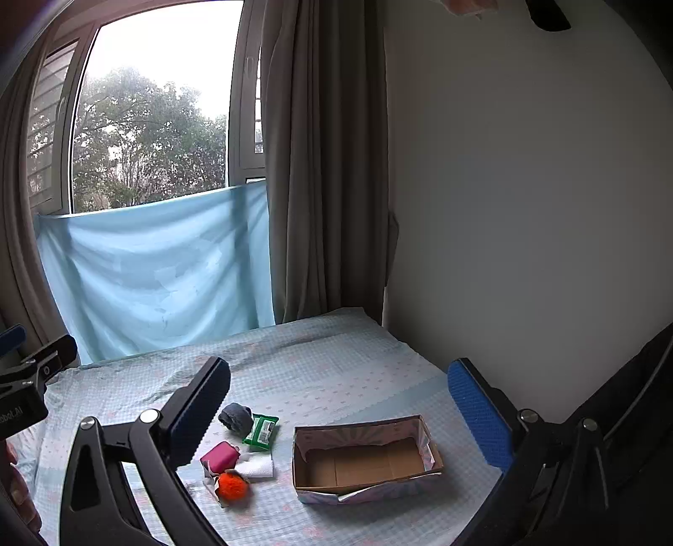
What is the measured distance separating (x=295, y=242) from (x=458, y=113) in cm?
82.1

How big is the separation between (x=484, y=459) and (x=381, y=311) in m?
0.91

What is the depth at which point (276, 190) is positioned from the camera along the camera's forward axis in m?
0.96

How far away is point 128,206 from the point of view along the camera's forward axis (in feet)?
2.74

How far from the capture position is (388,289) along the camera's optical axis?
1.29 metres

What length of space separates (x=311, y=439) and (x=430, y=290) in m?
0.74

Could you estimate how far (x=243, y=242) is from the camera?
114.7 centimetres

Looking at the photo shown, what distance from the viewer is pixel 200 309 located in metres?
1.14

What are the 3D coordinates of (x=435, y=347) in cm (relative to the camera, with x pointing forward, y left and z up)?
(103.6, -42.8, -26.2)

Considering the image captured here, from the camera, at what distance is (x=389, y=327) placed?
1.32 meters

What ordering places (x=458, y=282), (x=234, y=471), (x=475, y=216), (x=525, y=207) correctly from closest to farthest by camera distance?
(x=234, y=471) → (x=525, y=207) → (x=475, y=216) → (x=458, y=282)

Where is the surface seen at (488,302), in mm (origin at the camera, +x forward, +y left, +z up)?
(769, -519, -52)

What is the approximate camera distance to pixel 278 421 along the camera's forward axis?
0.66 m

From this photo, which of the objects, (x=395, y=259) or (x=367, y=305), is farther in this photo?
(x=367, y=305)

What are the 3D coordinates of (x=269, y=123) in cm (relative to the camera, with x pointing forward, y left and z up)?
(85.6, 26.6, 65.7)

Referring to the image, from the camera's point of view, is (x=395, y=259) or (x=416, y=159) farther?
(x=395, y=259)

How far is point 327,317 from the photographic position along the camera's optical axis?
3.652 ft

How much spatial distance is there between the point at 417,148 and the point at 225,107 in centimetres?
89.7

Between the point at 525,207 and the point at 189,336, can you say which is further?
the point at 189,336

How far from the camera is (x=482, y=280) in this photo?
78.0 cm

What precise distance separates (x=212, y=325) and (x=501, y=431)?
4.330 feet

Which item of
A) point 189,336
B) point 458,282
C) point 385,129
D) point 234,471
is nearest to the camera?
point 234,471

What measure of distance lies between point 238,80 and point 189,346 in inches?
48.19
